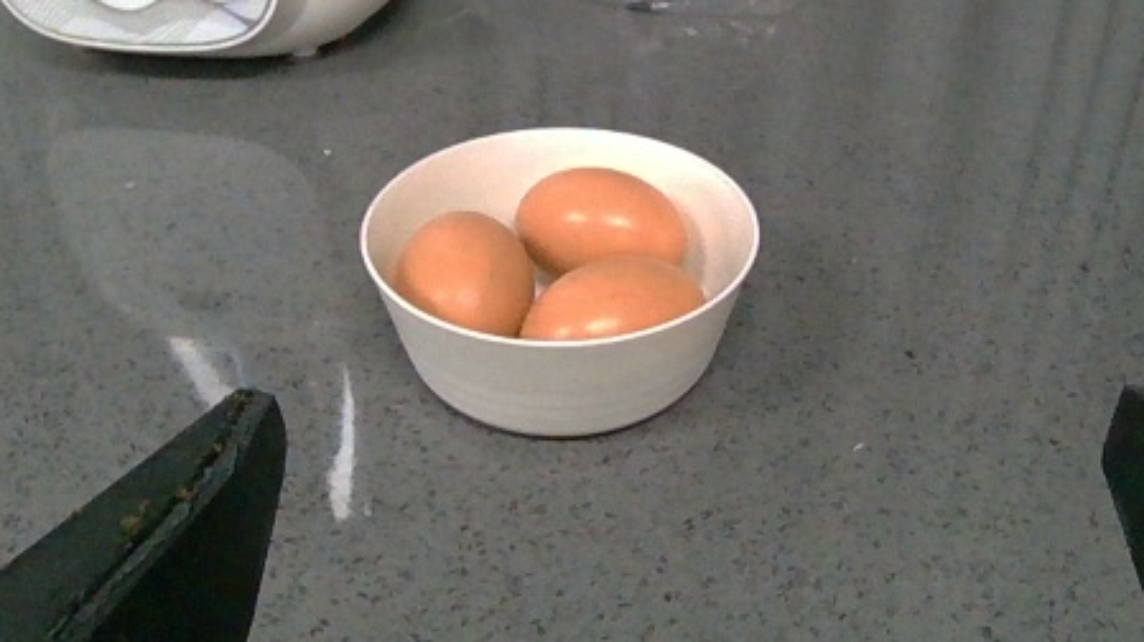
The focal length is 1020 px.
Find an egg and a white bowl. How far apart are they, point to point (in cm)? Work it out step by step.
Egg: at (464, 268), depth ≈ 29.3 cm
White bowl: at (582, 388), depth ≈ 27.0 cm
Offset across the image ≈ 4.6 cm
Depth offset = 29.3 - 27.0 = 2.3 cm
Straight-line distance = √(offset across the image² + depth offset²) = √(4.6² + 2.3²) = 5.1 cm
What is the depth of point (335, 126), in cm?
46.1
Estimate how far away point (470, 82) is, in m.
0.501
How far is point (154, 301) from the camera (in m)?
0.347
